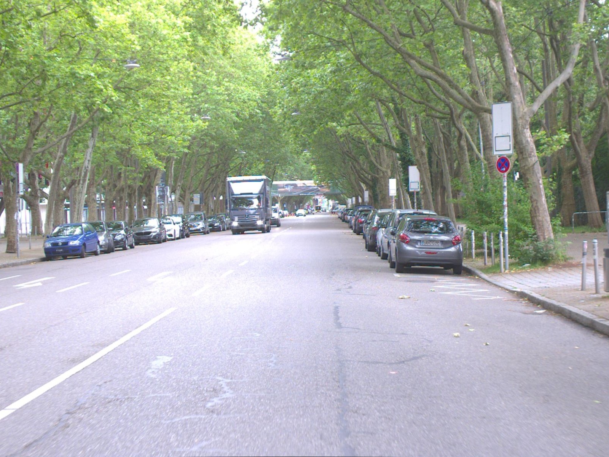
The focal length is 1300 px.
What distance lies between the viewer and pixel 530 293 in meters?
24.7

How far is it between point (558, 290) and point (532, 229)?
7859 millimetres

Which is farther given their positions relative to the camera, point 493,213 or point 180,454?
point 493,213

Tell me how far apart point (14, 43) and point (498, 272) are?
67.1ft

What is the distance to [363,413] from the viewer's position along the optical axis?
1009 cm

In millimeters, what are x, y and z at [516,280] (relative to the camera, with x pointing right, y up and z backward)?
(4653, -1131, -28755)

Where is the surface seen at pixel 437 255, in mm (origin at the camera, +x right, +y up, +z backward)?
(3319, -666, -32511)

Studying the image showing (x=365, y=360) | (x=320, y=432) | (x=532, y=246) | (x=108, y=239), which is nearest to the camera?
(x=320, y=432)

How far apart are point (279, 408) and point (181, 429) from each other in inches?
42.1

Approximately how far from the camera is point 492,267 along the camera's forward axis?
32.5 meters

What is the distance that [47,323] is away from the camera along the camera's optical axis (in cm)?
1871

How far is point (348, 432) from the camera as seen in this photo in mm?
9173

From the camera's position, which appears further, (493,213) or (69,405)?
(493,213)

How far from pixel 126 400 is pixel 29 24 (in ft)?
125

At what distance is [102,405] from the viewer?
1051 cm

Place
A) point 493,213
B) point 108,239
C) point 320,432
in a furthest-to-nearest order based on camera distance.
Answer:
point 108,239 → point 493,213 → point 320,432

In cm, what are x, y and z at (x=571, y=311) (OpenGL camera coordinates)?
(417, -128, -2041)

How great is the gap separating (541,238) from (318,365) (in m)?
19.3

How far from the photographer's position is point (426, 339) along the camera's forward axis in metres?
16.0

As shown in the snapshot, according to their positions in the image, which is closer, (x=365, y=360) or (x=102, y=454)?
(x=102, y=454)

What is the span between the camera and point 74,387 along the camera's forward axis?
38.4 feet

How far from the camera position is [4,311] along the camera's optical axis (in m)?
21.6

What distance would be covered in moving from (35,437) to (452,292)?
16.8 metres
